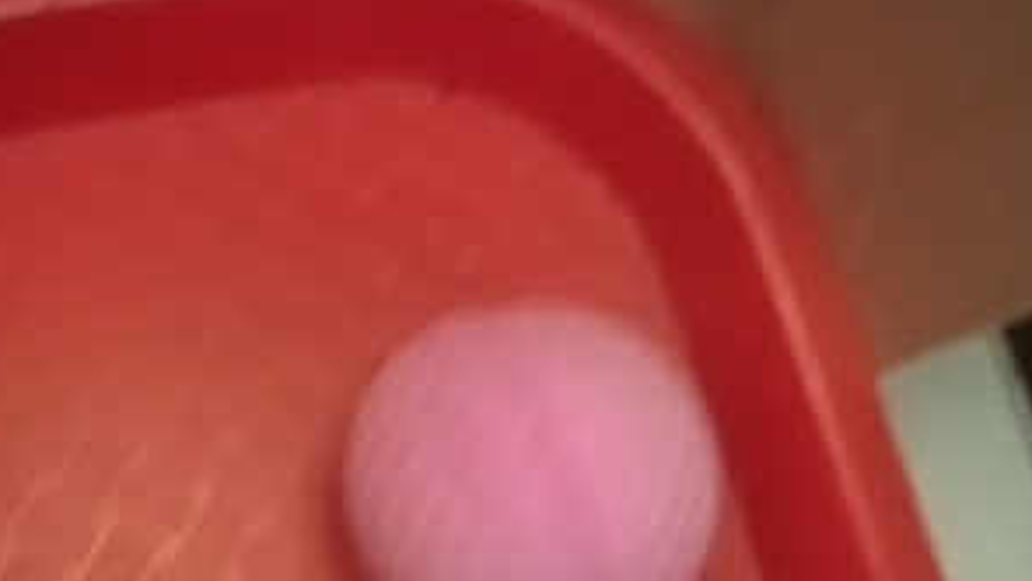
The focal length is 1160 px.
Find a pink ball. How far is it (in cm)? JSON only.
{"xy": [529, 488], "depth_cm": 11.7}
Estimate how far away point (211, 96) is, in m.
0.15
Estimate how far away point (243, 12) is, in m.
0.14
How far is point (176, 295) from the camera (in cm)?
14.5
